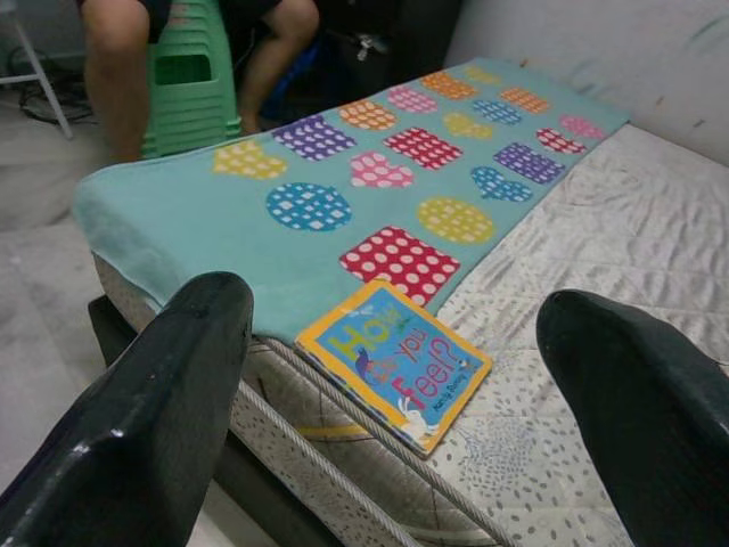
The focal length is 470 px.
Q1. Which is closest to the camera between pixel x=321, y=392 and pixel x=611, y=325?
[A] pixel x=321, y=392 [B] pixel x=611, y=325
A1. [B]

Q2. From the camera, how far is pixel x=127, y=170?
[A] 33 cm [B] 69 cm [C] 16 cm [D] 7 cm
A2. [B]

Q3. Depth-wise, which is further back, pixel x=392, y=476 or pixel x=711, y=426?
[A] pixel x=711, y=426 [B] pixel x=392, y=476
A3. [B]

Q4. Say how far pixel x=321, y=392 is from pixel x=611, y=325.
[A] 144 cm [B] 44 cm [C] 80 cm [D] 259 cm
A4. [B]

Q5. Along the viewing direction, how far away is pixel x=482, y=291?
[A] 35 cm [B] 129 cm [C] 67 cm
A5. [C]

